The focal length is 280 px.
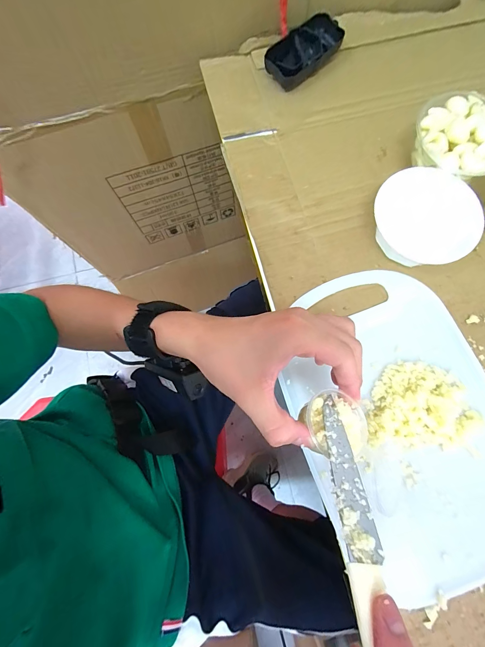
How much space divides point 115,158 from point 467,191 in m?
0.53

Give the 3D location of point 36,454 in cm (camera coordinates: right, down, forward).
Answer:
(-21.0, 13.7, 30.1)

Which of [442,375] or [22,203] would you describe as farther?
[22,203]

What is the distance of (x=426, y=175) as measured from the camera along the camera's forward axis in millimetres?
303

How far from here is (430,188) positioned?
30.0cm

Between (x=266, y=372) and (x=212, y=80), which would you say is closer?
(x=266, y=372)

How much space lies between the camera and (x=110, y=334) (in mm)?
267

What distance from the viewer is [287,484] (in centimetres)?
89.9

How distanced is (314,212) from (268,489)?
2.352 feet

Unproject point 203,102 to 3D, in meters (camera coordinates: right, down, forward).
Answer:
(-0.058, -0.353, 0.475)

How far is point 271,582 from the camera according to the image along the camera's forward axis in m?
0.41

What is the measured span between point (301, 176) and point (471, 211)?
0.639 feet

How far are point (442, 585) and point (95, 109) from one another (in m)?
0.71

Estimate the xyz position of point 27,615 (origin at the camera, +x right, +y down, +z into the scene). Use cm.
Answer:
(-15.3, 21.1, 20.6)

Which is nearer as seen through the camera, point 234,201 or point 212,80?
point 212,80

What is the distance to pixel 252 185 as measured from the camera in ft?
1.19

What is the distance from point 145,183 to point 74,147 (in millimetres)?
128

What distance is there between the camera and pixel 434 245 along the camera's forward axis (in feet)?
0.96

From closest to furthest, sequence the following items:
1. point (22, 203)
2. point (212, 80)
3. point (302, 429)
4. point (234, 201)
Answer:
1. point (302, 429)
2. point (212, 80)
3. point (22, 203)
4. point (234, 201)

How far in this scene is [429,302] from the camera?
310mm

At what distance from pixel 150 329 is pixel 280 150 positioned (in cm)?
29.5

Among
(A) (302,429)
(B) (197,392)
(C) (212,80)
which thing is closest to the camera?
(A) (302,429)

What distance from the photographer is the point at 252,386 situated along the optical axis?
0.19 m
